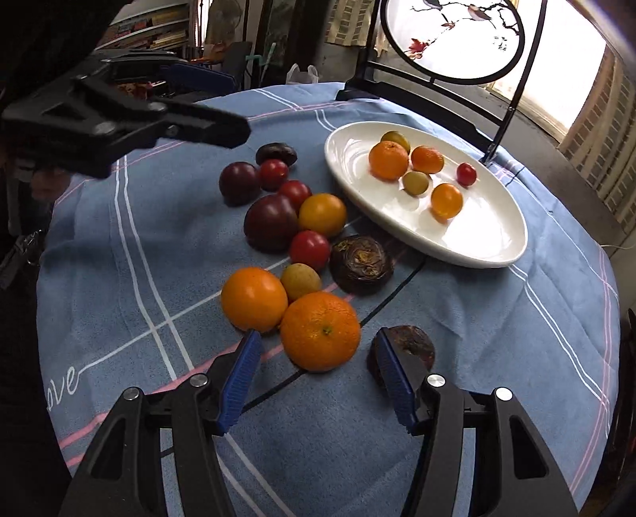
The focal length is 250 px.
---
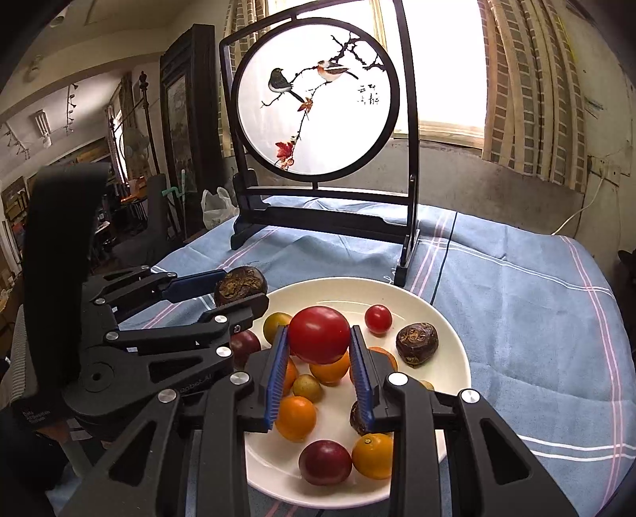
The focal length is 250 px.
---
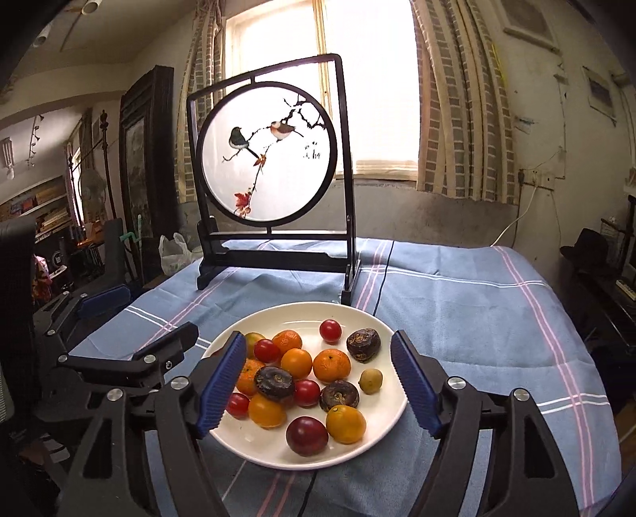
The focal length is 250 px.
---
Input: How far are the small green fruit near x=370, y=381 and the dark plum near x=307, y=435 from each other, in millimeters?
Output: 96 mm
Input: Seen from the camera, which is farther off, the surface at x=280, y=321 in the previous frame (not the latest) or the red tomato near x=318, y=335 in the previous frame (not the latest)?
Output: the surface at x=280, y=321 in the previous frame (not the latest)
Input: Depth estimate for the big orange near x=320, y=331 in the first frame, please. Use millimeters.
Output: 119 mm
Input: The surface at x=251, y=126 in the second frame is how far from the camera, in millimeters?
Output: 380 mm
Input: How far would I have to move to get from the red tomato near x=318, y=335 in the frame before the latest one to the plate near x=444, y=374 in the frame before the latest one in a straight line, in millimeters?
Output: 163 mm
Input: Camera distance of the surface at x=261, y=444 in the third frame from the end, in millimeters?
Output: 105 mm
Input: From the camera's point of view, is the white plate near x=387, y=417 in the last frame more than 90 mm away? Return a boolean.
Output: true
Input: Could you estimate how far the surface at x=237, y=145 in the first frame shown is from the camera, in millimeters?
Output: 104 mm
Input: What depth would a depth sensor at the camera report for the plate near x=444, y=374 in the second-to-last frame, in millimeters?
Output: 195 mm
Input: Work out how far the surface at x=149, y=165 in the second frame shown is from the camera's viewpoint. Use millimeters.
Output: 1729 mm
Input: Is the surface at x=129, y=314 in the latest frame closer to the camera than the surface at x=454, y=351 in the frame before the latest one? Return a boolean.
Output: false
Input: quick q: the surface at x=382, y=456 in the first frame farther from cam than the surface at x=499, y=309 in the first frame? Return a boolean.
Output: false
